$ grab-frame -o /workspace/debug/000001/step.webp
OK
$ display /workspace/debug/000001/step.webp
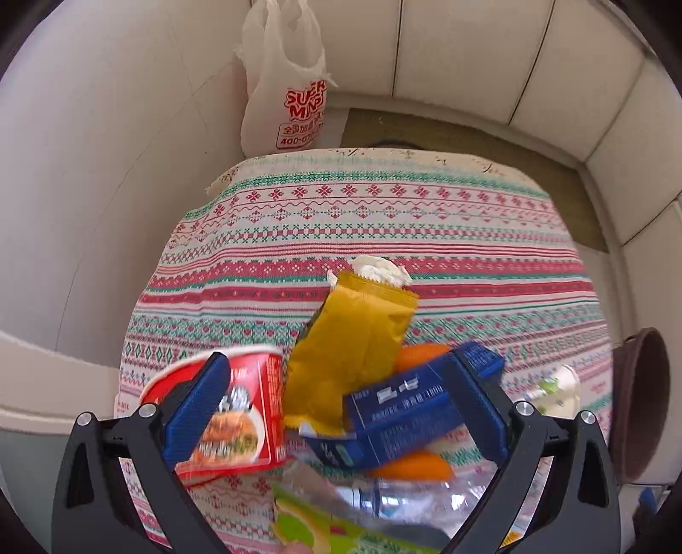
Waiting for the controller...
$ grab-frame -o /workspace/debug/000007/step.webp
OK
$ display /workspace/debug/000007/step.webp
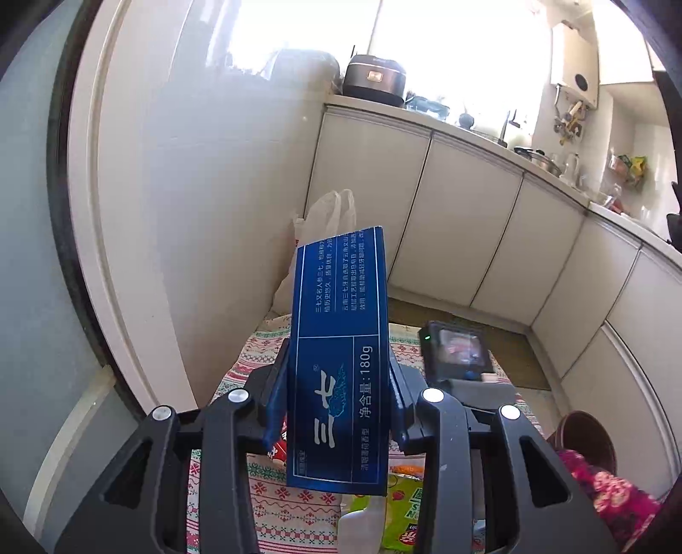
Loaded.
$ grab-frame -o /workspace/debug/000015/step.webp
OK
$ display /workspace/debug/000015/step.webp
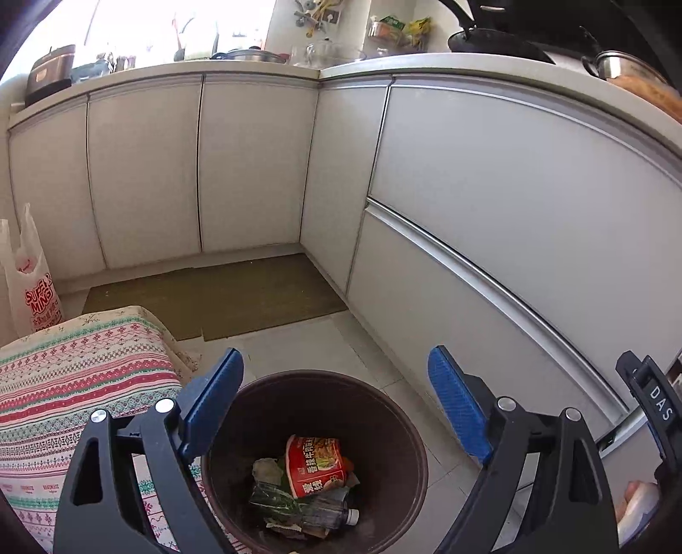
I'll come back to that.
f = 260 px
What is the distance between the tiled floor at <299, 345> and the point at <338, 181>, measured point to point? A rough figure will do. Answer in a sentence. A string stretched from the tiled floor at <299, 345> to the point at <338, 181> would measure 508 mm.
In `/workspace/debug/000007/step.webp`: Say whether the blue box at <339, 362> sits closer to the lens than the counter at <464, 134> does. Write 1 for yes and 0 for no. 1
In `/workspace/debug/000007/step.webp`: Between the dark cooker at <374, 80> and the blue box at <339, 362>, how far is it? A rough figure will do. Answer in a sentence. distance from the blue box at <339, 362> to the dark cooker at <374, 80> is roughly 1023 mm
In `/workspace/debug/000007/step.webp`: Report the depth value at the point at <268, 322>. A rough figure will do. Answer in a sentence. Measured from the camera, the point at <268, 322> is 596 mm away.
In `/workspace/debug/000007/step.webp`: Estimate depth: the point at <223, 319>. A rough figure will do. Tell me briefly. The scene depth at the point at <223, 319> is 577 mm.
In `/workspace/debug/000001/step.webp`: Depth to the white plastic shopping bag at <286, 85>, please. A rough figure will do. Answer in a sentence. In camera coordinates, the white plastic shopping bag at <286, 85> has a depth of 429 mm.
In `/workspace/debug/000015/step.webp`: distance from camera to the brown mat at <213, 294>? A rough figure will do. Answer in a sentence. The distance between the lens and the brown mat at <213, 294> is 860 mm.
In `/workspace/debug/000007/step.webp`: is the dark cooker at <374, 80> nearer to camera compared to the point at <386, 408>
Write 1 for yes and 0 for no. 0
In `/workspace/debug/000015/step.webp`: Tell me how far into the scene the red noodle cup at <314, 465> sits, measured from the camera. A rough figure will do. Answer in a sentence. The range from the camera to the red noodle cup at <314, 465> is 328 mm.
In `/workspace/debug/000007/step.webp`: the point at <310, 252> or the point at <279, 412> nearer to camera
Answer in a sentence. From the camera's viewpoint, the closer of the point at <310, 252> and the point at <279, 412> is the point at <279, 412>.
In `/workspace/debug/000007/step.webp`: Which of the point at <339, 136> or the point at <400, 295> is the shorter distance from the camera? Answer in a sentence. Measured from the camera, the closer of the point at <339, 136> and the point at <400, 295> is the point at <339, 136>.
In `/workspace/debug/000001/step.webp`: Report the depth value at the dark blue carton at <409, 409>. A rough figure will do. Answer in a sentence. Seen from the camera, the dark blue carton at <409, 409> lies at a depth of 138 mm.
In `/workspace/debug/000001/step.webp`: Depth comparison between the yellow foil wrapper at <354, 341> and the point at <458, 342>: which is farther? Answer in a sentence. Depth comparison of the yellow foil wrapper at <354, 341> and the point at <458, 342>: the farther is the point at <458, 342>.
